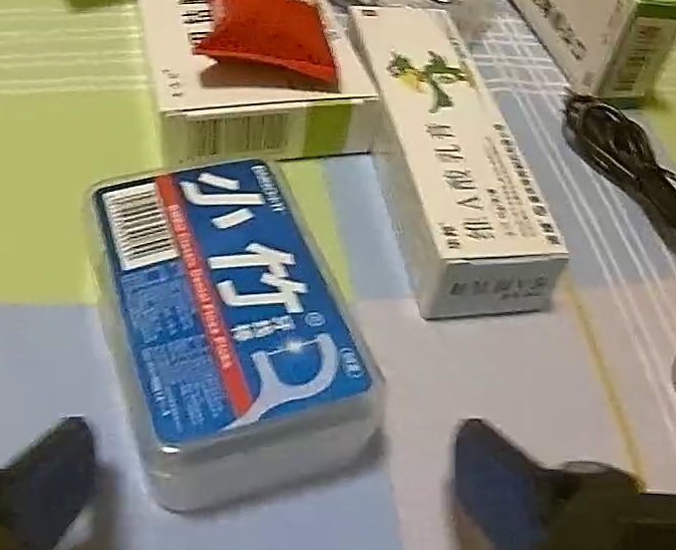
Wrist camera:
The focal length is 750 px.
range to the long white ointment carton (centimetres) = 21.8
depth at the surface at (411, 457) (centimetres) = 18.7
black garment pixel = Black garment not visible.
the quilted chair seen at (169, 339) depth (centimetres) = Not in this picture.
